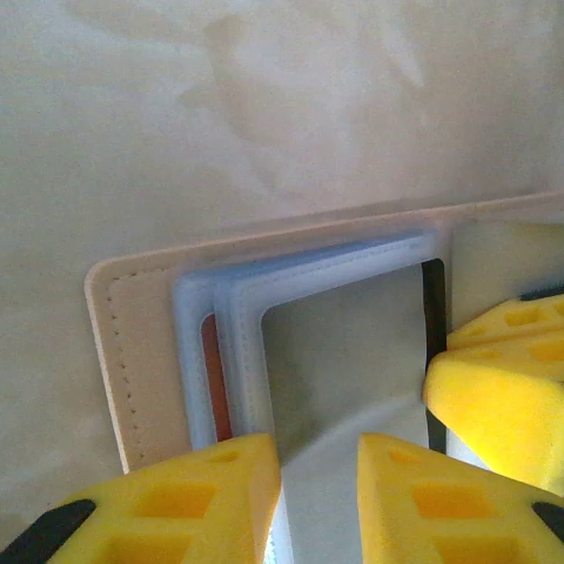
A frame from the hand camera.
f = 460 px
<question>If the image were flipped so that up becomes down, which side of the reddish card @ (x=212, y=376) would the glossy card @ (x=338, y=354) be on, left or right?</question>
<answer>Right</answer>
<question>Would the reddish card @ (x=212, y=376) have to move leftward in the image to sit directly above or below the glossy card @ (x=338, y=354)?</question>
<answer>No</answer>
